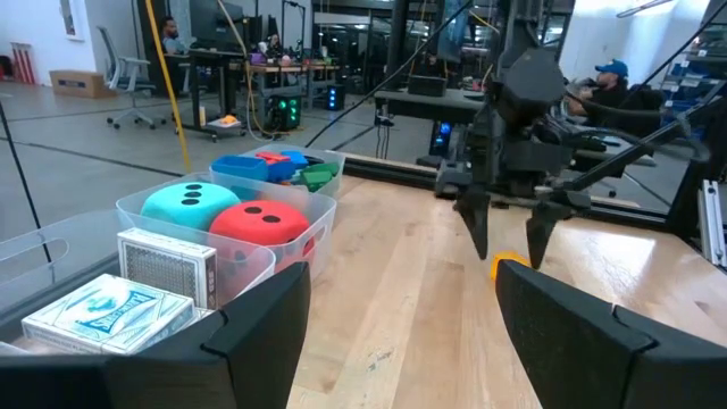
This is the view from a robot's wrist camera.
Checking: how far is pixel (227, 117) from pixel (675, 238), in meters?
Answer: roughly 3.61 meters
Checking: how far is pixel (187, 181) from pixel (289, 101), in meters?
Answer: roughly 3.40 meters
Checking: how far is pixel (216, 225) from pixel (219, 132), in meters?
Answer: roughly 3.44 meters
